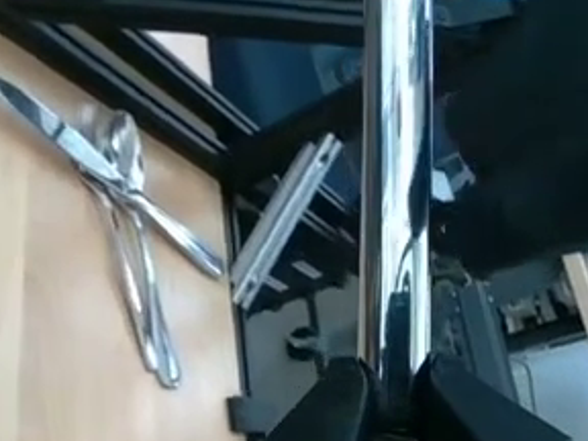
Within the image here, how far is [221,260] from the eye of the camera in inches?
19.99

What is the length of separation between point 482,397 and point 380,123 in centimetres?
4.6

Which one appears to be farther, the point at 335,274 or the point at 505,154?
the point at 335,274

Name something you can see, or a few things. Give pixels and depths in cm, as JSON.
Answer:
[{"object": "silver utensil", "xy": [390, 143], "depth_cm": 10.6}]

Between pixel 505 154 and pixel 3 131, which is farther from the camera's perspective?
pixel 3 131

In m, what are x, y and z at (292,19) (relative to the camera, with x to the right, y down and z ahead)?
(0.000, -0.123, 0.419)

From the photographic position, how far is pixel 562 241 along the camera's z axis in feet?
0.431

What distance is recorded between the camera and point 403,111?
0.106 m

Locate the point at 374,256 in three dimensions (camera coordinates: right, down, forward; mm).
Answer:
(13, 6, 105)

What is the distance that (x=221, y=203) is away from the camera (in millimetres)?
546

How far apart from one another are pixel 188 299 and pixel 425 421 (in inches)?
14.83

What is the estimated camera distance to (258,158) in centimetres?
54.5

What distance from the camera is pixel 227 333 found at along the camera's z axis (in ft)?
1.597

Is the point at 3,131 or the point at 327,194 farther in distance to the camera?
the point at 327,194

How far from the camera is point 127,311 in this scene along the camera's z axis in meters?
0.403

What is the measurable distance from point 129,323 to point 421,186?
1.067 feet

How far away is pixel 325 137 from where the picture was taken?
52.9 cm

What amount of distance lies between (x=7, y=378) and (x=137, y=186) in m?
0.166
